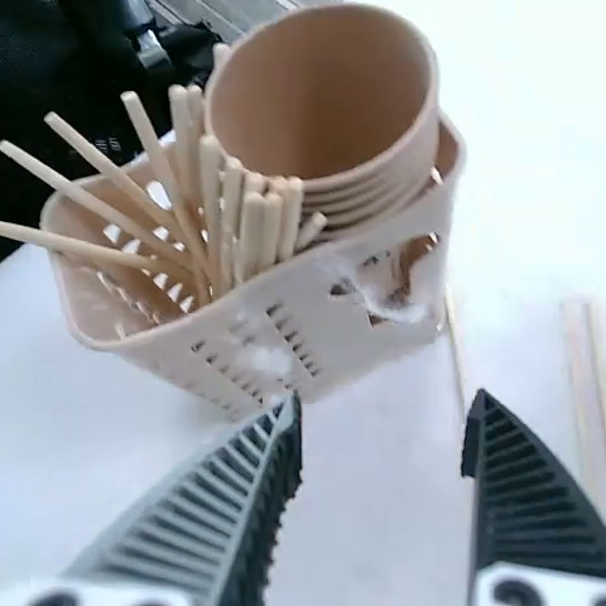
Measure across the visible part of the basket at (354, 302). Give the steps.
Actual size ~ 13.6 cm
Edge pixels: (112, 351), (448, 233)
Apparent size = sqrt((448 - 112)**2 + (351 - 233)**2) = 356 px
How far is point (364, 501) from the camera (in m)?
0.308
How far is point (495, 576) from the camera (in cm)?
7.7
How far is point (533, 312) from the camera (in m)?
0.334
